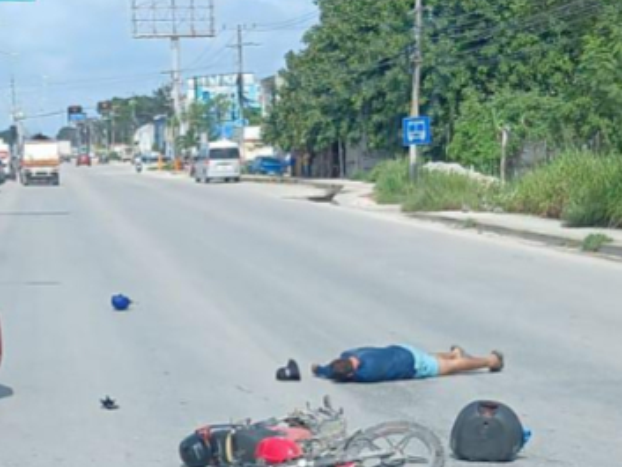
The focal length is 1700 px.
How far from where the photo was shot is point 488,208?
134 feet

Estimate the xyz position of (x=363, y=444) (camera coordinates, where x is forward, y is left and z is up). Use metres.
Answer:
(8.58, -0.26, -1.06)

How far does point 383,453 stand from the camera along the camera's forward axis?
27.7ft

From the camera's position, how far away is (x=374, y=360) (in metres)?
12.8

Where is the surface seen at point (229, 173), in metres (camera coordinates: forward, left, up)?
(77.64, 3.70, 2.72)

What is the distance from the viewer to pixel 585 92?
125 ft

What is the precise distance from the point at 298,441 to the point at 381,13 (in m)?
53.4

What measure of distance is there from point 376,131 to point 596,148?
81.7 feet

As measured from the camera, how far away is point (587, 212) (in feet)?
109

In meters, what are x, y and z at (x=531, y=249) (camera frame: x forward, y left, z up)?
(29.12, -3.63, -0.28)

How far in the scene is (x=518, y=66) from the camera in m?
56.9

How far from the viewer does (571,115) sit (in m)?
39.9

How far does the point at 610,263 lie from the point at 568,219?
9.05m

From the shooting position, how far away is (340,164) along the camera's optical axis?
7590 cm

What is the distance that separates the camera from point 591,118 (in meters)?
36.3
